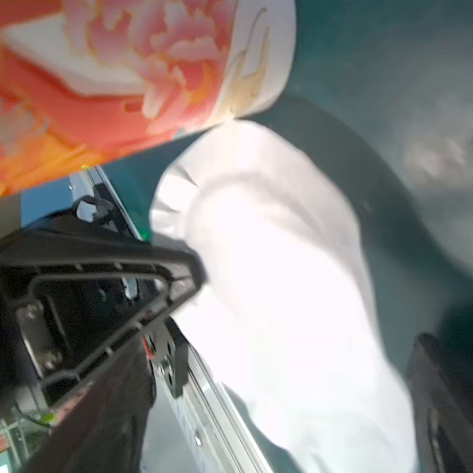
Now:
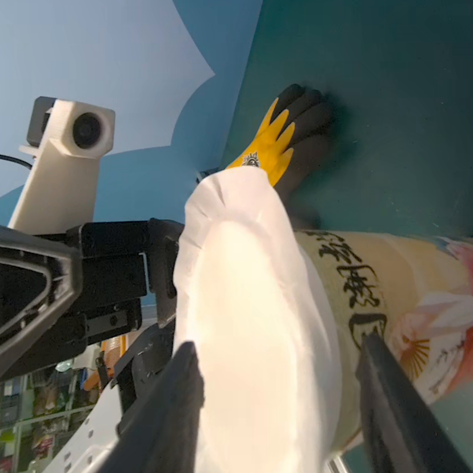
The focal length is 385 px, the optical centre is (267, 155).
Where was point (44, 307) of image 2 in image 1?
moved
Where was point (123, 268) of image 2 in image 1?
moved
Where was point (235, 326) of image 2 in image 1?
moved
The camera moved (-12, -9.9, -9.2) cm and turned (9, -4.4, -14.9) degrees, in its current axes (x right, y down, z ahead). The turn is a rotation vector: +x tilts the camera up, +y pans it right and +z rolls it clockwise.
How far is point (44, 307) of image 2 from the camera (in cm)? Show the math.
In image 1: it moved, so can't triangulate
Depth ≈ 15.1 cm
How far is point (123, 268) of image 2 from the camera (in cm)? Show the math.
In image 1: it moved, so can't triangulate
Depth ≈ 23.6 cm
